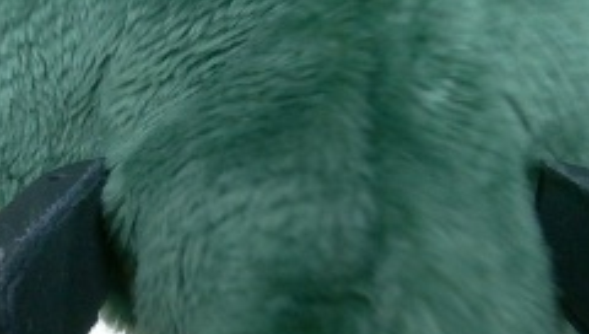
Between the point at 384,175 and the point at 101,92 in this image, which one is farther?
the point at 101,92

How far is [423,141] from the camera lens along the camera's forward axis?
0.308ft

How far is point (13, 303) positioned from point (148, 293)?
25 mm

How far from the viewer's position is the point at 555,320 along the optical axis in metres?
0.094

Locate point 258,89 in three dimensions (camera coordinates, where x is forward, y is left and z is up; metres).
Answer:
(0.095, 0.006, 0.014)

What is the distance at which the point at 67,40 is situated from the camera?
0.379ft

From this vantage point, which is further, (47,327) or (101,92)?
(101,92)

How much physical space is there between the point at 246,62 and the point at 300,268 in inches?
1.58

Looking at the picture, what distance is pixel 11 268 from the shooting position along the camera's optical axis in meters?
0.068

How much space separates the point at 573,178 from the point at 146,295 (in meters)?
0.077

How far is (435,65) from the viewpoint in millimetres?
101

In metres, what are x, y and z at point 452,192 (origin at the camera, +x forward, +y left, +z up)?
(0.092, -0.027, -0.004)

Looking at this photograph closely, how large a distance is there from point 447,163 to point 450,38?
1.07 inches

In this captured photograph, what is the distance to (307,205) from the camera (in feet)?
0.282

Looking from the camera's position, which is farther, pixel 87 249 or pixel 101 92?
pixel 101 92

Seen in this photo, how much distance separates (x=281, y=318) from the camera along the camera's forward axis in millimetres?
81

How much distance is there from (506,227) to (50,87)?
9.7 cm

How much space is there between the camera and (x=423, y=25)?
10.4cm

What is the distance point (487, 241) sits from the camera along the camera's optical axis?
0.091 meters

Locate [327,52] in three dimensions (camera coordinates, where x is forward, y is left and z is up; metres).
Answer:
(0.096, -0.006, 0.021)
